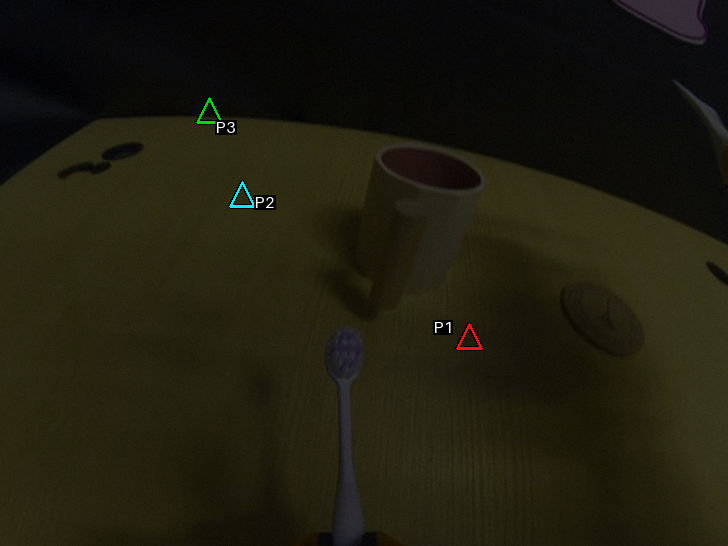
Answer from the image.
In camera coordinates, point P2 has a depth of 0.403 metres.
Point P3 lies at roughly 0.536 metres from the camera.
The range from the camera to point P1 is 0.296 metres.
